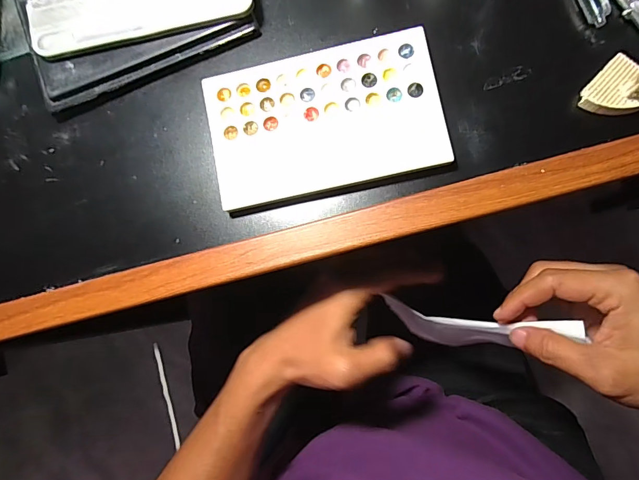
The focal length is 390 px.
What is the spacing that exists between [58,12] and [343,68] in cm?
19.7

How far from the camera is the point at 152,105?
0.284 metres

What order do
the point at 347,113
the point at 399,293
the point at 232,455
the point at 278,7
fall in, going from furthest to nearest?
the point at 399,293 > the point at 232,455 > the point at 278,7 > the point at 347,113

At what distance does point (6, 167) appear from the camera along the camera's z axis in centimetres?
29.6

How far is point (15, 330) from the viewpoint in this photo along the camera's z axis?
10.88 inches

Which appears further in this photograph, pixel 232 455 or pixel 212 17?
pixel 232 455

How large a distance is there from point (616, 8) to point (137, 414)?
129.6cm

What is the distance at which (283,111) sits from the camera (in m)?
0.262

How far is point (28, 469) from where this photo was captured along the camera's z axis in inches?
45.49

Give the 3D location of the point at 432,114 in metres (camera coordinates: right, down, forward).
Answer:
(0.073, -0.080, 0.248)

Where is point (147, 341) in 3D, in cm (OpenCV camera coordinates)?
(-46.9, 27.8, 111.0)

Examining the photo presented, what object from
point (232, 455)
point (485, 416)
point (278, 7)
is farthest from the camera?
point (485, 416)

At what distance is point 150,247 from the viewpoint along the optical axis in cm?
27.7

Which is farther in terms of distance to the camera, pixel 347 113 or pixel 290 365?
pixel 290 365

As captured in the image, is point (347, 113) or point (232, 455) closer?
point (347, 113)

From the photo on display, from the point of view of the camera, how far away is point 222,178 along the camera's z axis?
0.263 meters

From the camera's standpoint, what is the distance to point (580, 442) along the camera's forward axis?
1.418ft

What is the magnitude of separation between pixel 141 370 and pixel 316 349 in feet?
3.276

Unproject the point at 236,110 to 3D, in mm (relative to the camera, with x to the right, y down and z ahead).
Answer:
(-55, -87, 267)

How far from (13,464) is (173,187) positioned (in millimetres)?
1324

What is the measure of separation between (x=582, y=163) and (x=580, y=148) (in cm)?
1.1

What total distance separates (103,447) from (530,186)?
131.5 centimetres

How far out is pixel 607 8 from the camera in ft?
0.793
